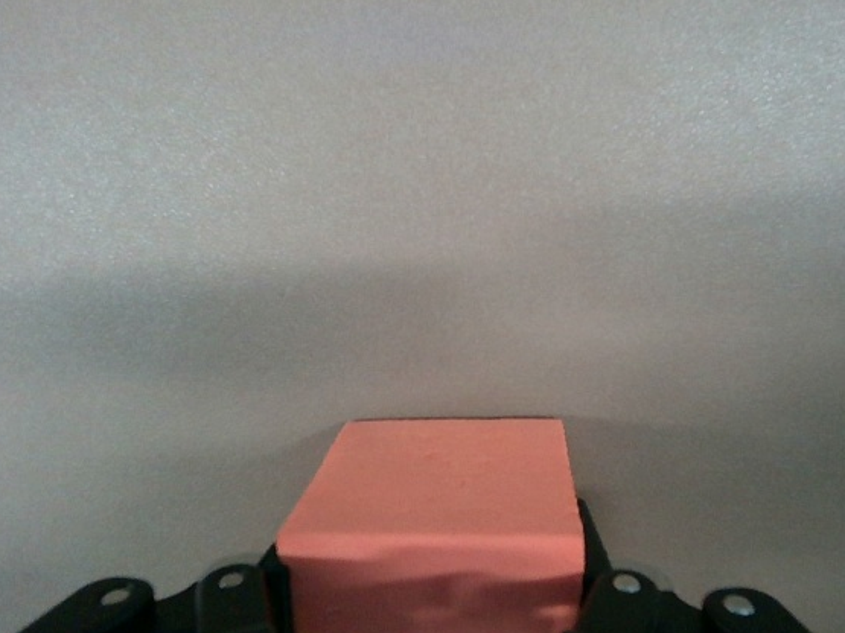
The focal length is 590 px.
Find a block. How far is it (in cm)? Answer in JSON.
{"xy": [430, 545], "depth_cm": 11.2}
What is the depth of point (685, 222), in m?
0.159
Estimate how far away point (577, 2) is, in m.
0.149
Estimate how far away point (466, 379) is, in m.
0.169
